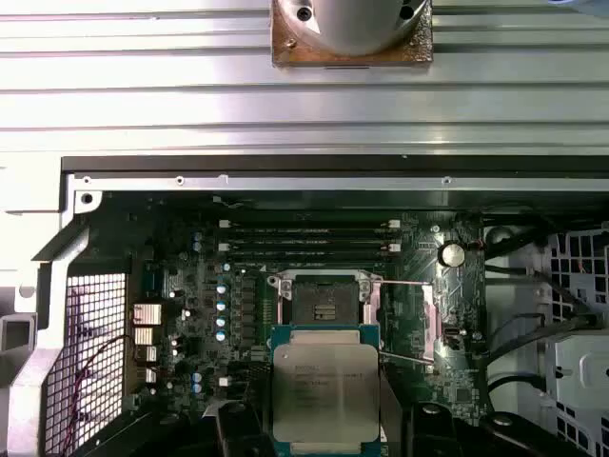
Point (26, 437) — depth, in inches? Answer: The camera is 7.5 in from point (26, 437).
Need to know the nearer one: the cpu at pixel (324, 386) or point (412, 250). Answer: The cpu at pixel (324, 386) is closest.
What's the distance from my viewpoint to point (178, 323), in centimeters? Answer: I'd estimate 33.7 cm.
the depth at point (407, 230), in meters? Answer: It's about 0.339 m away.
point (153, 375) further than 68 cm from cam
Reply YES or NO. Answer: NO
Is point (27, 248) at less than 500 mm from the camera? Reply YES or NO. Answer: YES
